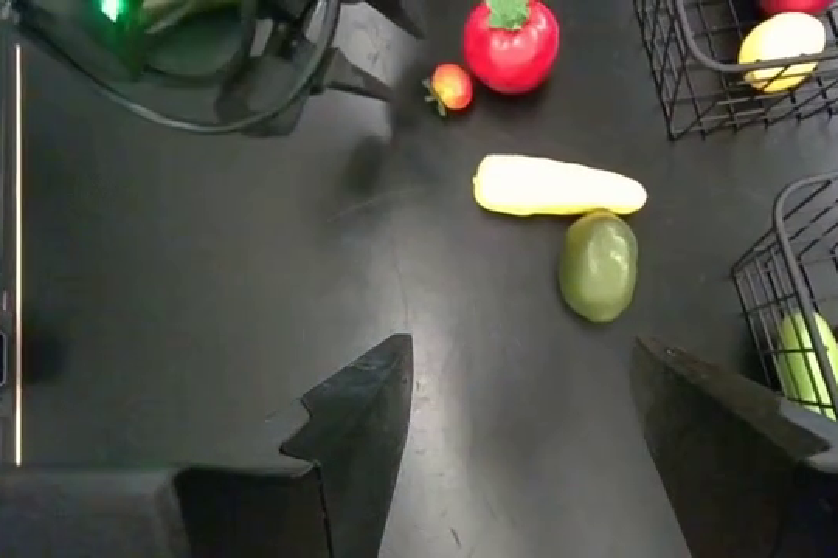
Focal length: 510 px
### To get rid of the green avocado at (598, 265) with a single half-width crop, which side should I cut away, right or left?
right

### Right or left: which direction should I push the green avocado to widen its gap from the photo's centre line?
right

